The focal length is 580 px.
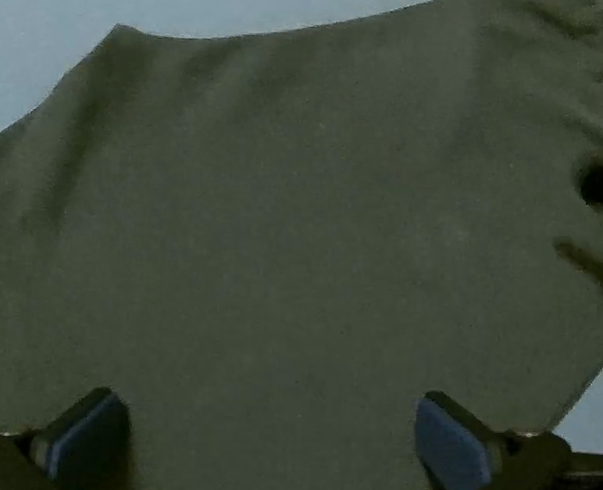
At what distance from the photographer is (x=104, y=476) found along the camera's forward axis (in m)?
0.135

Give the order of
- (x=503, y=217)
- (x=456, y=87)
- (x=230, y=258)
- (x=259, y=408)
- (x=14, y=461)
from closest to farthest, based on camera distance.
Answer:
(x=14, y=461)
(x=259, y=408)
(x=230, y=258)
(x=503, y=217)
(x=456, y=87)

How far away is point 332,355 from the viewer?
6.76 inches

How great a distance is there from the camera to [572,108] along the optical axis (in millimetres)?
267

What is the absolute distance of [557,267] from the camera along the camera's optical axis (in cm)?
21.2

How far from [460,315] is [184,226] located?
96 mm

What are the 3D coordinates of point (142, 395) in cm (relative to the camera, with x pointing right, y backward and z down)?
(-4.3, -15.2, 4.1)

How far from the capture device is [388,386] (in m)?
0.170

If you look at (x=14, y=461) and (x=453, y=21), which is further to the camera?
(x=453, y=21)

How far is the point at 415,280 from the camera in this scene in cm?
19.3

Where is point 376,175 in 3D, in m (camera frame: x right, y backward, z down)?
(0.028, -0.214, -0.026)

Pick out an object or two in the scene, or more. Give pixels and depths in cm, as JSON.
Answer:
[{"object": "dark green cloth garment", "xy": [246, 205], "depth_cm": 19.5}]

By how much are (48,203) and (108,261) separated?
0.030m

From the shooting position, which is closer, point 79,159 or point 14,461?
point 14,461

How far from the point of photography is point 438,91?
9.71 inches

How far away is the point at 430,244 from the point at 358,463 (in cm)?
8.3

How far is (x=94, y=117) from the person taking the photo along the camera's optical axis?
196 millimetres

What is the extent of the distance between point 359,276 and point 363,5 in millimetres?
173
